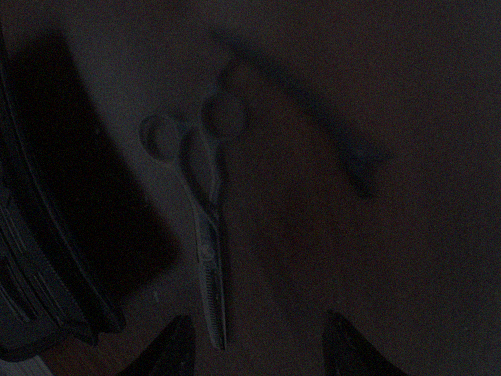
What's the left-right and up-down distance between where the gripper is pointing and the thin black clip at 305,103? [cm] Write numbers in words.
right by two centimetres, then up by seven centimetres
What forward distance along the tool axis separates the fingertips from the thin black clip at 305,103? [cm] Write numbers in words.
seven centimetres
